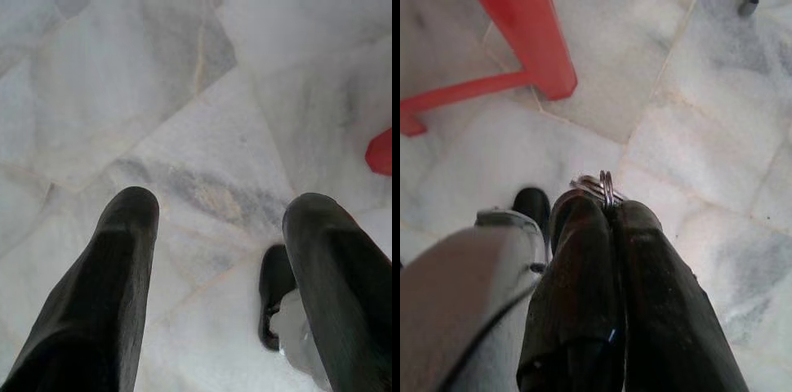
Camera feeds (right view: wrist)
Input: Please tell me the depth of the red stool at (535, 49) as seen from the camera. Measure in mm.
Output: about 403 millimeters
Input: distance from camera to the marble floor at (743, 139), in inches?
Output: about 25.4 inches
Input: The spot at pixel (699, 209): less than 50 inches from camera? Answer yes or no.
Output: yes
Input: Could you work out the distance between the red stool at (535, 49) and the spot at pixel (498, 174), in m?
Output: about 0.277 meters
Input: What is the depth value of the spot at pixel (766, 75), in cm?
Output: about 64.0 centimeters
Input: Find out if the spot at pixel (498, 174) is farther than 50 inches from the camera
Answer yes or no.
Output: no
